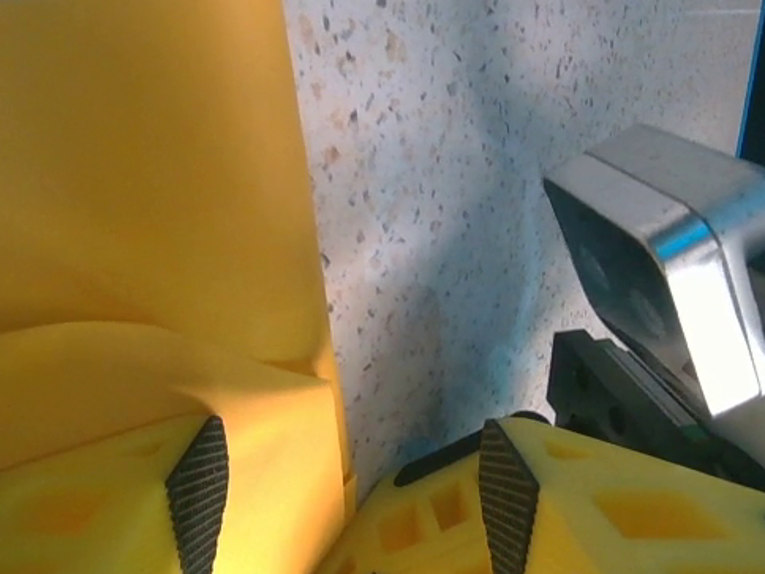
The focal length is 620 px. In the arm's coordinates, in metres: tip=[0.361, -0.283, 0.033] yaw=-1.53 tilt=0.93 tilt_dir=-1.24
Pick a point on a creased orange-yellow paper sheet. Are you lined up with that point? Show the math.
Creased orange-yellow paper sheet: at (78, 162)
Where the gripper would land if lowered straight down: (273, 409)
Error right in the image ≈ -0.028 m
Error up in the image ≈ 0.045 m
Image right, in the arm's axes = (cos(yaw), sin(yaw)) = (cos(-1.53), sin(-1.53)) = (0.041, -0.999)
Image up, in the arm's axes = (-sin(yaw), cos(yaw)) = (0.999, 0.041)
Move = error right * image right + error up * image up = -0.028 * (0.041, -0.999) + 0.045 * (0.999, 0.041) = (0.044, 0.030) m
New position = tip + move = (0.361, -0.283) + (0.044, 0.030) = (0.405, -0.253) m
Distance to move = sqrt(0.044^2 + 0.030^2) = 0.053 m
Lined up (within 0.02 m)? 0.053 >= 0.02, so no
